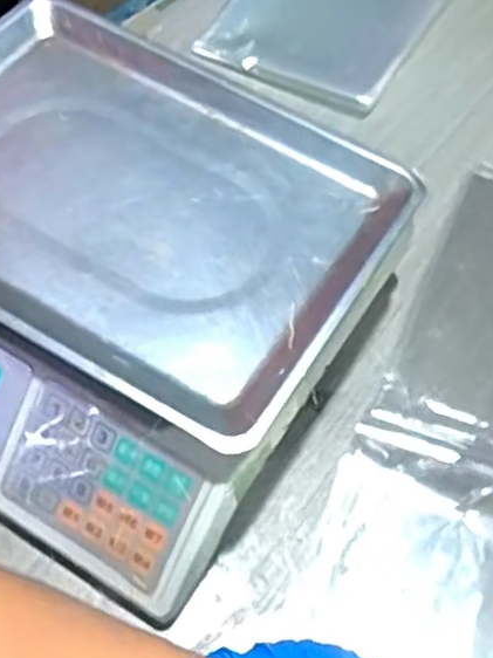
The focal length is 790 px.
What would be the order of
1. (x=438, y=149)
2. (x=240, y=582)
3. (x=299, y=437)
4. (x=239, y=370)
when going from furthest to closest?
(x=438, y=149) → (x=299, y=437) → (x=240, y=582) → (x=239, y=370)

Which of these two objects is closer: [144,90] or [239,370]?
[239,370]

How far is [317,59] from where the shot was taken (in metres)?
0.767

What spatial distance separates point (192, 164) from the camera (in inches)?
21.78

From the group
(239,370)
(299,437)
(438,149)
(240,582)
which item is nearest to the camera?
(239,370)

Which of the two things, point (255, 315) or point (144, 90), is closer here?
point (255, 315)

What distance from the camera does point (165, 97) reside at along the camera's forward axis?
58.1cm

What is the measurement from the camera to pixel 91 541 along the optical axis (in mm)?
488

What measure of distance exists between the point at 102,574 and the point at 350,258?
0.249 m

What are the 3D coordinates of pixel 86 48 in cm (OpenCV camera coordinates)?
(-12.0, -21.0, 59.6)

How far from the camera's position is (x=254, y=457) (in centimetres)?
47.4

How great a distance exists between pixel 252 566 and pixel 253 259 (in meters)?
0.200

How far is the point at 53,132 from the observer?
0.565 meters

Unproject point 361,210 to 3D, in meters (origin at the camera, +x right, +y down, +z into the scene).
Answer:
(0.078, -0.081, 0.533)

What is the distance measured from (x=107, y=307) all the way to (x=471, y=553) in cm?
29.0

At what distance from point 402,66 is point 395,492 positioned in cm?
44.4

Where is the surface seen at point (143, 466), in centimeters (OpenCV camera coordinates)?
(-6.0, 8.0, 47.0)

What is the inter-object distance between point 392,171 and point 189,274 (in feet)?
0.523

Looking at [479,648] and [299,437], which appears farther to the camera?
[299,437]

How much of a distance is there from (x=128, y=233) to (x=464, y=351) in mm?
277

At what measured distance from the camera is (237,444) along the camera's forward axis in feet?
1.411

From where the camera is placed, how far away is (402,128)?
736 millimetres

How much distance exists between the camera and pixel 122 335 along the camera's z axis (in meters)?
0.480
